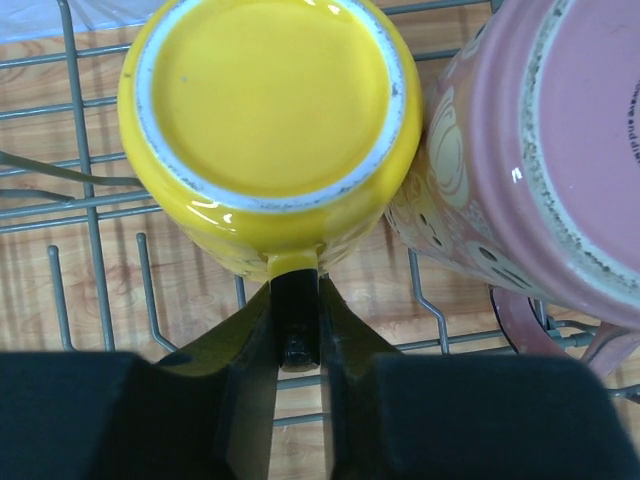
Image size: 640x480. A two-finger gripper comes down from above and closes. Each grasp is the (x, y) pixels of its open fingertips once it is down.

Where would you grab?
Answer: [[408, 326], [457, 309]]

